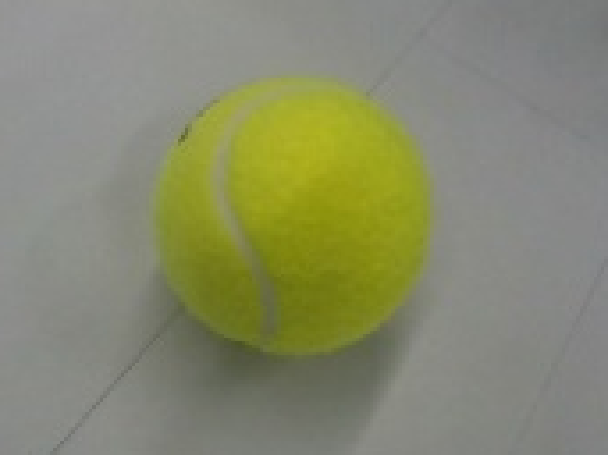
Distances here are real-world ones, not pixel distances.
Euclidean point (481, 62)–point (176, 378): 16.5 cm
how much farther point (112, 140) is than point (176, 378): 3.4 cm
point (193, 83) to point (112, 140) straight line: 3.6 cm
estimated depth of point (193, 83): 24.8 cm
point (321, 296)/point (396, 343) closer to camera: Point (321, 296)
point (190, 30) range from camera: 26.0 cm
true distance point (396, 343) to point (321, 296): 5.9 cm
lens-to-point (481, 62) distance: 28.5 cm
